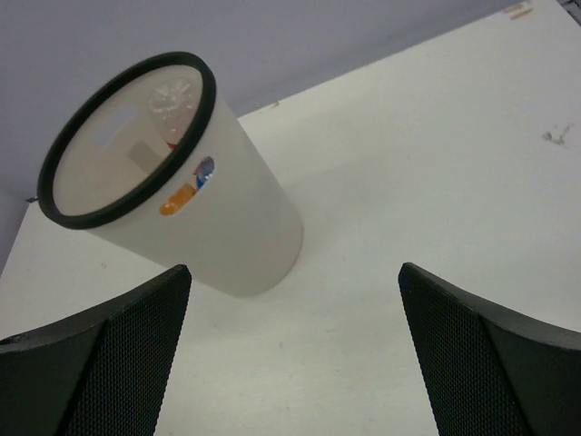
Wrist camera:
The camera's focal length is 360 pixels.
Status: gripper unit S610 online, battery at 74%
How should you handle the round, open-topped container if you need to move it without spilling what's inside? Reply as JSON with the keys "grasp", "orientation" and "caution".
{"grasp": "pinch the wall at the rim, with one finger inside and one outside", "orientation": "keep the opening facing up", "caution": "move slowly and avoid tipping it, as there are items inside"}

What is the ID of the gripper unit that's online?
It's S610.

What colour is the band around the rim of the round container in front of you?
The band around the rim is black.

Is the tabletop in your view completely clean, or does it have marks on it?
It has marks on it, including a dark scuff near the right edge and some small specks.

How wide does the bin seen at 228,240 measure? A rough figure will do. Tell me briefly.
162 mm, roughly.

